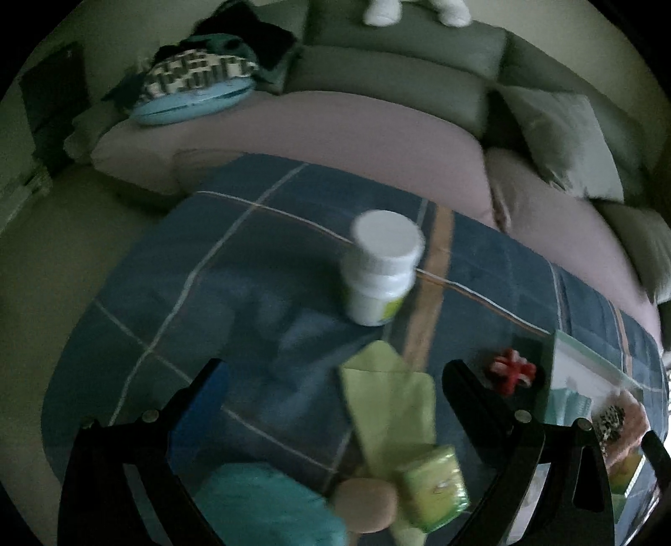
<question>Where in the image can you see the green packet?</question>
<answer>(436, 483)</answer>
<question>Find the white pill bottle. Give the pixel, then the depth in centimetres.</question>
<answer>(381, 269), 16.9 cm</answer>
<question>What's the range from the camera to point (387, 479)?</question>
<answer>Roughly 15.8 cm from the viewpoint.</answer>
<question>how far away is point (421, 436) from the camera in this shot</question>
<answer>17.9 cm or so.</answer>
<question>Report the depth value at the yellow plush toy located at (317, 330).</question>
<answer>I don't see a yellow plush toy.</answer>
